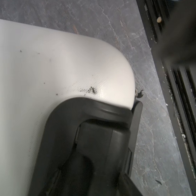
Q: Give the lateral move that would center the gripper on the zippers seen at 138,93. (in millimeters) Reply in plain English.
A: I need to move sideways to line up with the zippers seen at 138,93, and the move is 103 millimeters to the right.
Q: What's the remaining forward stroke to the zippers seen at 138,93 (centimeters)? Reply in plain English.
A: In the gripper's forward direction, the gap from the tips to the zippers seen at 138,93 measures 18 centimeters.
